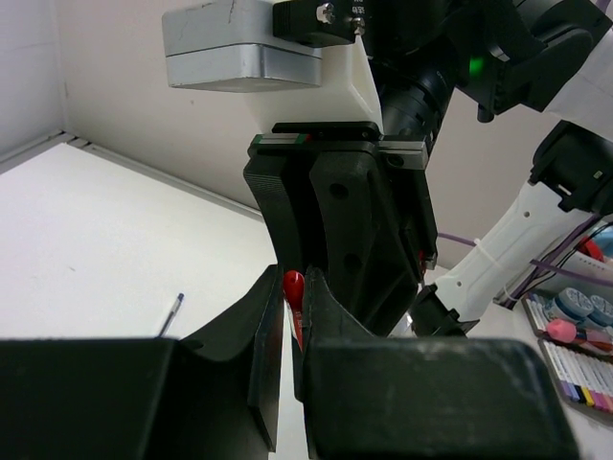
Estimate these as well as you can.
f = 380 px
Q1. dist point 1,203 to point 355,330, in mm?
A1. ~709 mm.

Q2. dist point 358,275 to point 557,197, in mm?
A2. ~353 mm.

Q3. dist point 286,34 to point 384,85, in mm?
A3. ~101 mm.

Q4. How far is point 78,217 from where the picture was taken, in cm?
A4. ~61.9 cm.

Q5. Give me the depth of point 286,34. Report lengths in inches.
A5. ~4.1 in.

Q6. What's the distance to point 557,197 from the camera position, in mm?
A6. ~401 mm.

